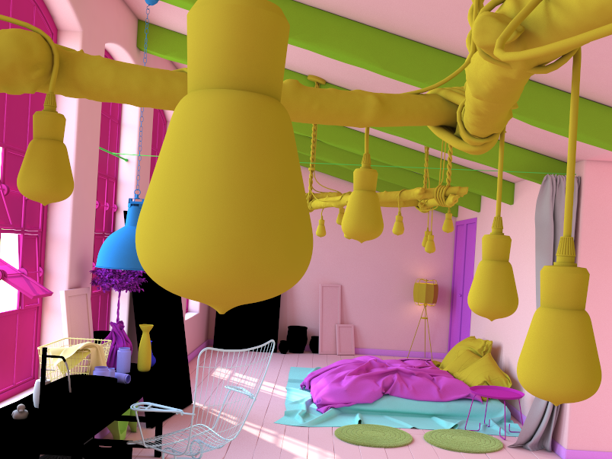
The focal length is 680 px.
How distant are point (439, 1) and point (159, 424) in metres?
4.13

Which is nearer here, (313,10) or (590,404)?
(313,10)

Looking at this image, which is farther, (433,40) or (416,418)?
(416,418)

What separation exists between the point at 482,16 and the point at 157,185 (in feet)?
1.82

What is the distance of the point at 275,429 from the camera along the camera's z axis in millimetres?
6992

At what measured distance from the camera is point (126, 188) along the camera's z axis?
283 inches

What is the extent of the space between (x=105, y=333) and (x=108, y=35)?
2830 millimetres

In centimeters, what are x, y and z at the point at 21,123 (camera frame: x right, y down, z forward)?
(-204, -76, 494)

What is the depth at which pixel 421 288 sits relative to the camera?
12012mm

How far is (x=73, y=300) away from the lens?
5.40m

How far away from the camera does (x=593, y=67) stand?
13.9 feet

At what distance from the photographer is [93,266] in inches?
257

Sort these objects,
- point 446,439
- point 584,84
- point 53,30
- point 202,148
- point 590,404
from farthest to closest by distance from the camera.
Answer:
point 446,439
point 590,404
point 53,30
point 584,84
point 202,148

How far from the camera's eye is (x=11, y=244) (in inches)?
217

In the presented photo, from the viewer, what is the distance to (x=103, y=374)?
4686 mm

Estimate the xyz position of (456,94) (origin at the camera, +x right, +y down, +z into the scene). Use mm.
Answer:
(351, -316, 1579)

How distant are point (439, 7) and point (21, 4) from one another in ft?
9.53

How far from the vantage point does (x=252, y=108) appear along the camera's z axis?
37 cm

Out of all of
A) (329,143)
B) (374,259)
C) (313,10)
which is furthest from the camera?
(374,259)

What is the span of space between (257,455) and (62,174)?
5.27m

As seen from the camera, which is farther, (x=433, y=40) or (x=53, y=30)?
(x=53, y=30)

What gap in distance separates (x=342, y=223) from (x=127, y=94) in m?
0.56

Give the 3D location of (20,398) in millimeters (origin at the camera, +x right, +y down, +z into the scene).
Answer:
(-2062, 1224, 4897)
